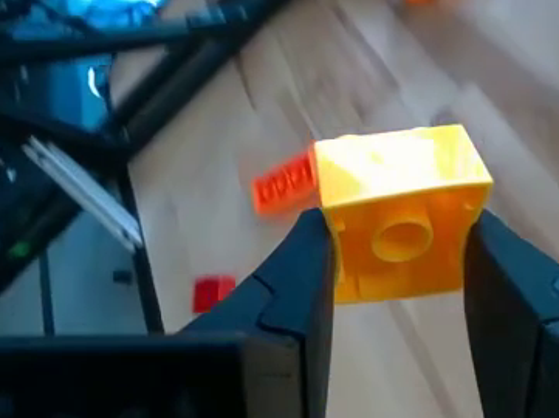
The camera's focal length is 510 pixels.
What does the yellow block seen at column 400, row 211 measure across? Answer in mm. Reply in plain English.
The yellow block seen at column 400, row 211 has a width of 31 mm.
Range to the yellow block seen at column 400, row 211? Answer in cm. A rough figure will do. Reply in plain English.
In camera coordinates, the yellow block seen at column 400, row 211 has a depth of 10 cm.
